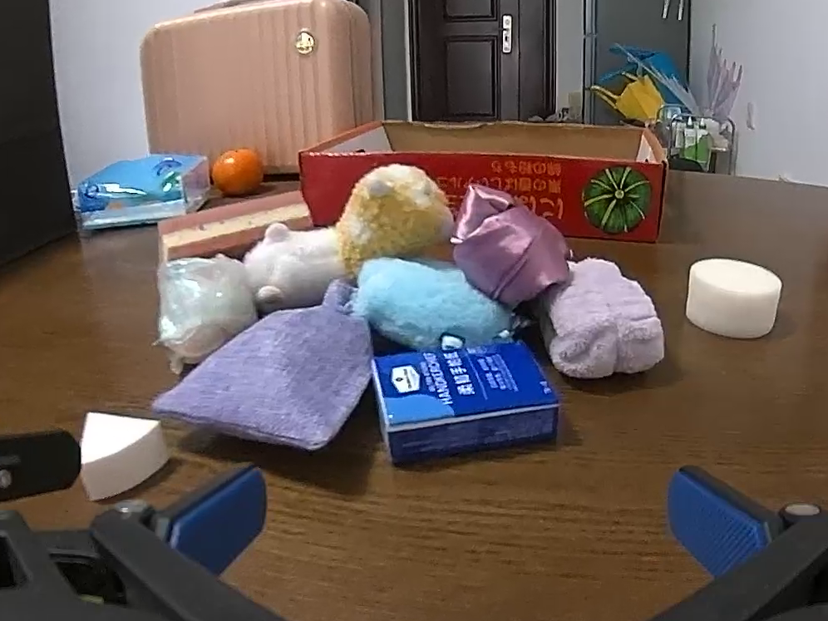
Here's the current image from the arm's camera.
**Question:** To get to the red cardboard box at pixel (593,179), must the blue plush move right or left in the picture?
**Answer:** right

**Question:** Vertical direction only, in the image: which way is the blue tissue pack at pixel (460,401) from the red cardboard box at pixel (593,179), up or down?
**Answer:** down

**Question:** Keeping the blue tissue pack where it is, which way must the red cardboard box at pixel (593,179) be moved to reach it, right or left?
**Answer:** left

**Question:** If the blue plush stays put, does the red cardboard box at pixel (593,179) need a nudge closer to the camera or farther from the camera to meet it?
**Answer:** closer

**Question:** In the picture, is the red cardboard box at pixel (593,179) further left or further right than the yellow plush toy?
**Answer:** right

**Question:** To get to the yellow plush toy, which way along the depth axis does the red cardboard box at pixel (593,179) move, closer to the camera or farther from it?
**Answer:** closer

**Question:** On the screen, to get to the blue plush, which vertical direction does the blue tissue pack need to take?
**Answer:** up

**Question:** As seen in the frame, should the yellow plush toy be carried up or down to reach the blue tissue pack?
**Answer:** down

